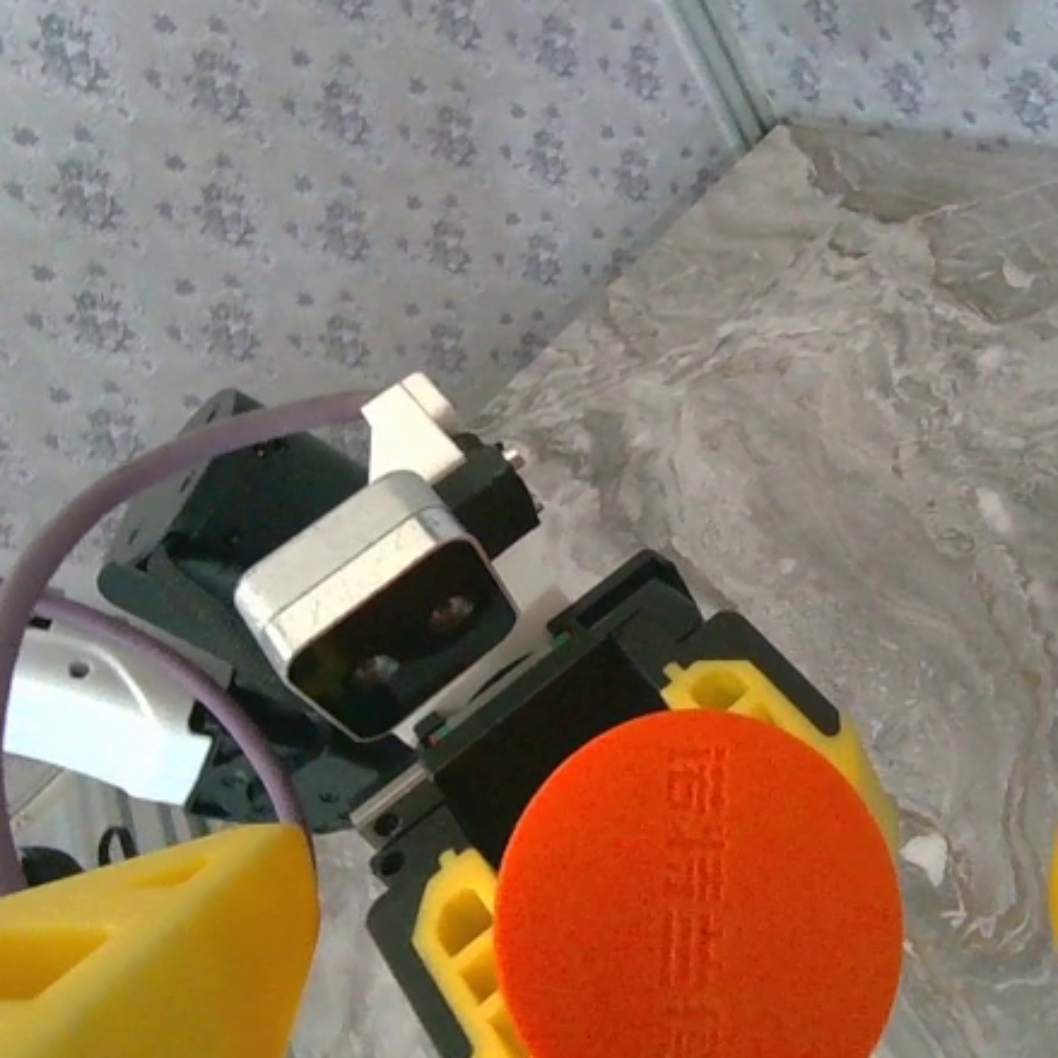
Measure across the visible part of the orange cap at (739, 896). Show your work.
Physical span ~ 4.9 cm
Edges: (497, 896), (897, 896)
Apparent span = 897 - 497 = 400 px
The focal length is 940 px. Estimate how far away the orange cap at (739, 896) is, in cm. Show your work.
Distance = focal length * physical span / apparent span = 940 * 4.9 / 400 = 11.5 cm
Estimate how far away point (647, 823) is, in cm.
11.5
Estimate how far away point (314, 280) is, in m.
0.736
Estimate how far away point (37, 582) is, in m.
0.182
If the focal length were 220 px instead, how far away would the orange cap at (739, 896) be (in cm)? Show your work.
Distance = focal length * physical span / apparent span = 220 * 4.9 / 400 = 2.7 cm
